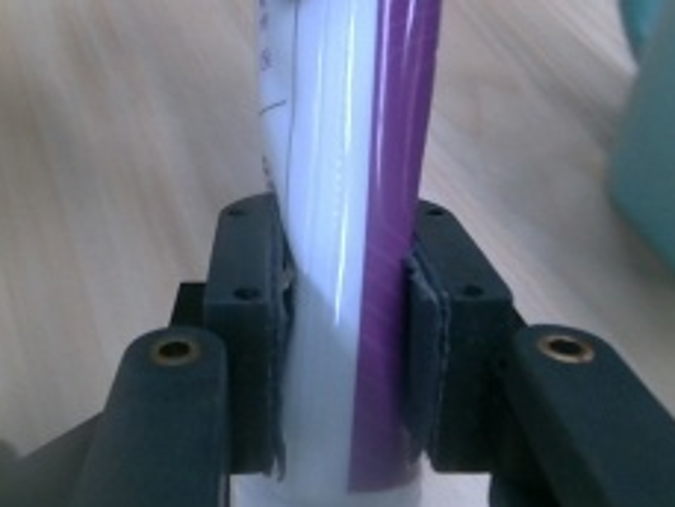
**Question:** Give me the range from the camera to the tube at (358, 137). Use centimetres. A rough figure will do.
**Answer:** ~8 cm

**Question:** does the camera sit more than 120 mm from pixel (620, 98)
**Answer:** yep

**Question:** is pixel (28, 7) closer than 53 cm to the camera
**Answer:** yep

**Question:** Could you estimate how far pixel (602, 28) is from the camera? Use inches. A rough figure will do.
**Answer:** ~9 in

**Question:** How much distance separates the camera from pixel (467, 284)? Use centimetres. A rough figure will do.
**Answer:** ~8 cm

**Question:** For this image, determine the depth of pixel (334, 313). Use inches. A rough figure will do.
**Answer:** ~3 in

